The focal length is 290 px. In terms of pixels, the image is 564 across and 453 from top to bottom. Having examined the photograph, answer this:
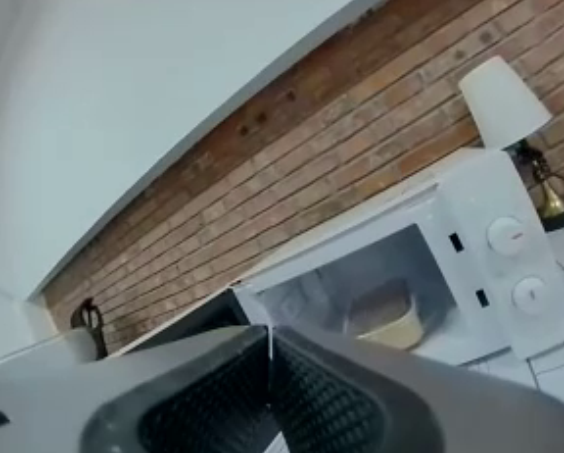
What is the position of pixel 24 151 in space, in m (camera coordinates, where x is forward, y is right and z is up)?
(1.449, -1.620, 0.423)

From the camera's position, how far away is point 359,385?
0.073 m

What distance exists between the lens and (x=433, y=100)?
0.683m

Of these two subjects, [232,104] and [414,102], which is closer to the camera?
[414,102]

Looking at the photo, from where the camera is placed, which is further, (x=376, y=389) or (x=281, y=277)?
(x=281, y=277)

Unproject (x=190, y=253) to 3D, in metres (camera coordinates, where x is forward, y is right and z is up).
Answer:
(1.164, -0.365, -0.115)

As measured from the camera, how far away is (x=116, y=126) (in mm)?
1003

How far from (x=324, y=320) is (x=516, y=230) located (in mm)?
478

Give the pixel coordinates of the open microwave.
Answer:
(418, 261)

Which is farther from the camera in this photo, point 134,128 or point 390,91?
point 134,128

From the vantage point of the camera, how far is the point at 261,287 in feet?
1.547

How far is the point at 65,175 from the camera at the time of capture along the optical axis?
124.6cm

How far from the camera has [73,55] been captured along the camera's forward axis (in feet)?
3.478

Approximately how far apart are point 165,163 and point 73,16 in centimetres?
97.0

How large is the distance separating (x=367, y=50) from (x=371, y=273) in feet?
1.945

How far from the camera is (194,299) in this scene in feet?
3.976

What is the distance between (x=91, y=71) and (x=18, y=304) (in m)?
2.135

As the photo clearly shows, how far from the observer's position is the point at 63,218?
4.377ft

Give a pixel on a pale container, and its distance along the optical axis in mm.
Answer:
(388, 320), 434 mm
